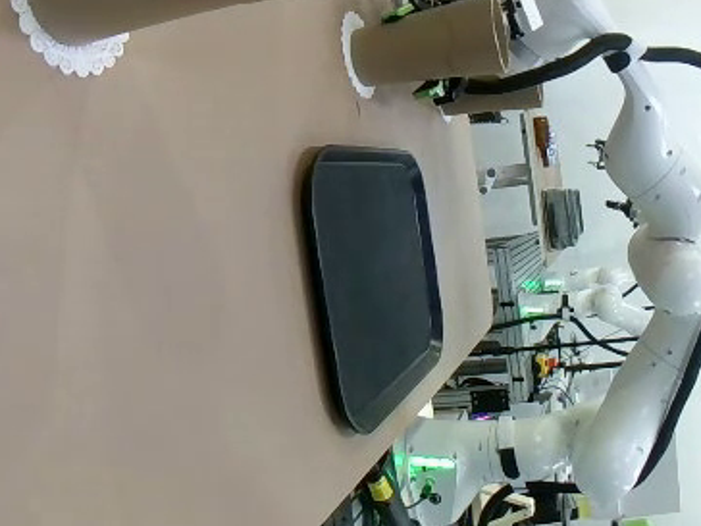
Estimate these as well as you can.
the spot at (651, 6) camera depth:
333.3 centimetres
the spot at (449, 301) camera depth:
105.3 centimetres
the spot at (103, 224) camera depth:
35.7 centimetres
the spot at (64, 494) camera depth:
30.8 centimetres
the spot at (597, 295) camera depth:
263.5 centimetres
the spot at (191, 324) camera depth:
42.9 centimetres
